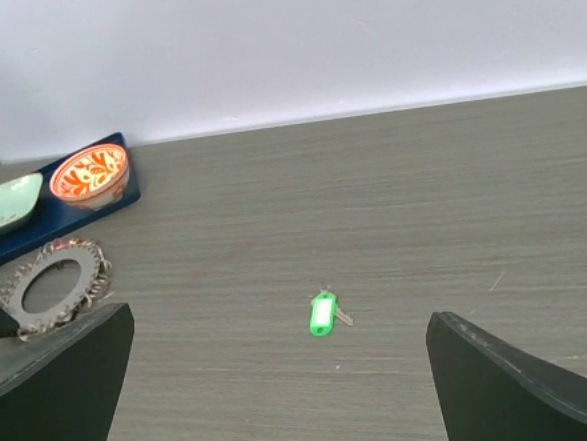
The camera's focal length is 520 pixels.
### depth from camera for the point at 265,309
52.2 cm

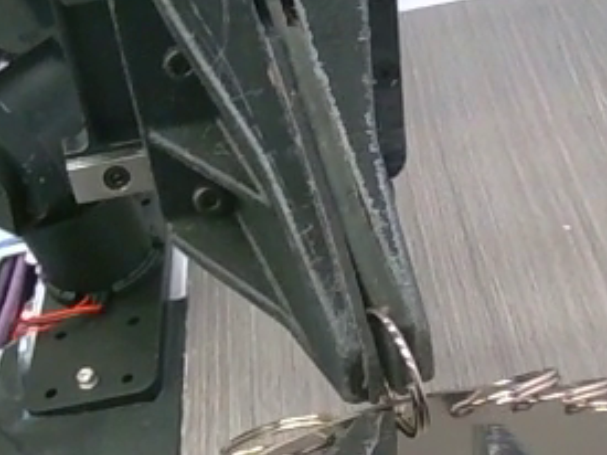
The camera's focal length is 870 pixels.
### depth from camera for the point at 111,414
44.5 cm

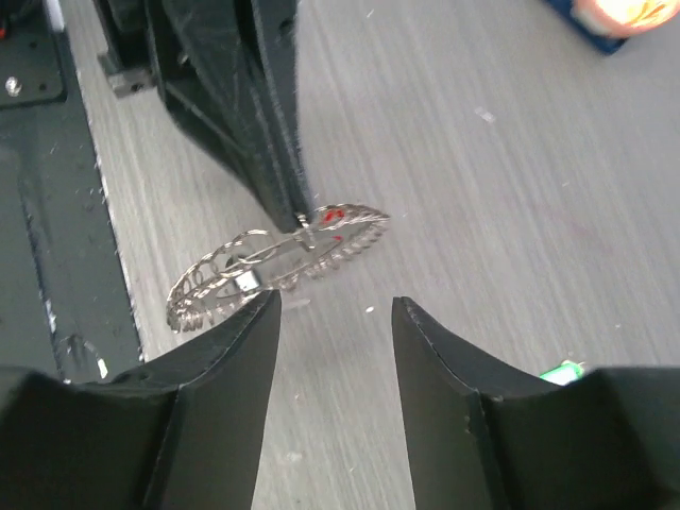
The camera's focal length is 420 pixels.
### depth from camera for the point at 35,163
33.9 cm

